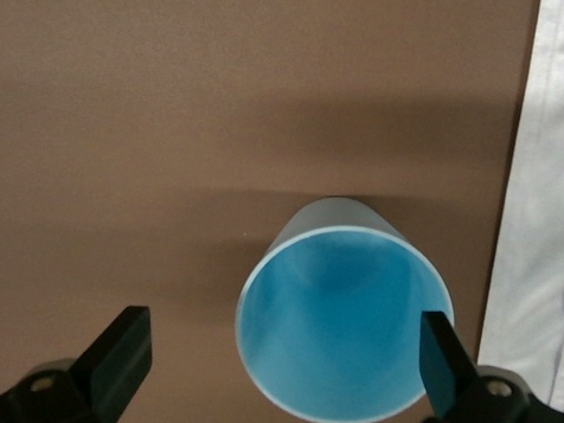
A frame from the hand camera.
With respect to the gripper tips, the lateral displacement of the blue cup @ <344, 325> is 0.024 metres right.
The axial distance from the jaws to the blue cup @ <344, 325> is 0.056 metres.
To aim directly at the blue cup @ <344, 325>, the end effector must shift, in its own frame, down.
